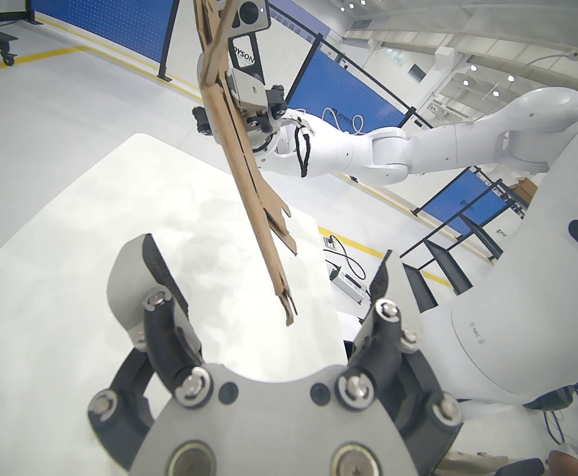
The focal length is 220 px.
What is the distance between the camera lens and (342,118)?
280.8cm

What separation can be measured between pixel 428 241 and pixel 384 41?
502.5 centimetres

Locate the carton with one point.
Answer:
(252, 179)

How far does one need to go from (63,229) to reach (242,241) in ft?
1.03

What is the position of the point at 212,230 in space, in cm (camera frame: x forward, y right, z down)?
(48.0, -14.1, -2.6)

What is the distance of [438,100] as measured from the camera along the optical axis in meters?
4.21

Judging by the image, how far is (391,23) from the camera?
13.622 ft

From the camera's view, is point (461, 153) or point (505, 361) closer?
point (505, 361)

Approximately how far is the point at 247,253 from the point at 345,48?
579.8cm

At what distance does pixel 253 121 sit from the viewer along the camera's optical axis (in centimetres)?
19.6

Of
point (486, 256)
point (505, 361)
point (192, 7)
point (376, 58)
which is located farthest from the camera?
point (376, 58)

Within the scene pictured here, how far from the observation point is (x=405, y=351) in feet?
0.25

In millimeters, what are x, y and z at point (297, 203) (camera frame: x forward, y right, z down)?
(2121, 204, -374)

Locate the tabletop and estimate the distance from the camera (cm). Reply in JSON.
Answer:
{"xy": [67, 270], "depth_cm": 28.6}

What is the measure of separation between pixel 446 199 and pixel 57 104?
192.50 inches

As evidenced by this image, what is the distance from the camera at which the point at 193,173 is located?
571 mm

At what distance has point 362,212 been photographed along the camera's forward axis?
269.6cm

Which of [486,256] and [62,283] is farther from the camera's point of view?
[486,256]

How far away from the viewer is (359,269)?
183.9cm
